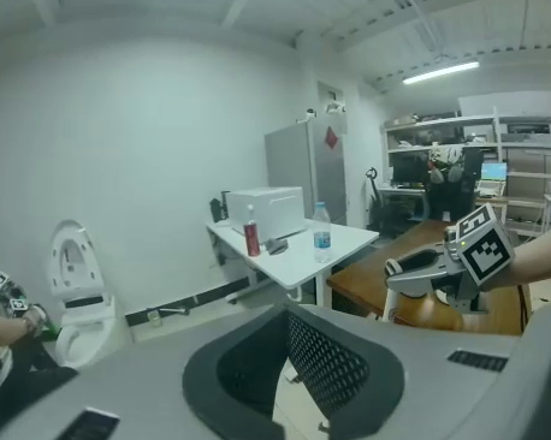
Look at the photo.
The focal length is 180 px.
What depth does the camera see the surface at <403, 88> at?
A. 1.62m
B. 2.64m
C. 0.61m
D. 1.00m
B.
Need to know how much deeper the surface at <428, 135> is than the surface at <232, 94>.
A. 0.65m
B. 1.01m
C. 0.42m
B.
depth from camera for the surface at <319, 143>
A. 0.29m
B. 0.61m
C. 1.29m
C.
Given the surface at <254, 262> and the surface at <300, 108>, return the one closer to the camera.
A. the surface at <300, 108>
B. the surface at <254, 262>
B.
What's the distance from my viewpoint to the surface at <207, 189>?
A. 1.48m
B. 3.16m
A.
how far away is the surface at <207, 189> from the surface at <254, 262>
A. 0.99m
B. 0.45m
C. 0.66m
A.
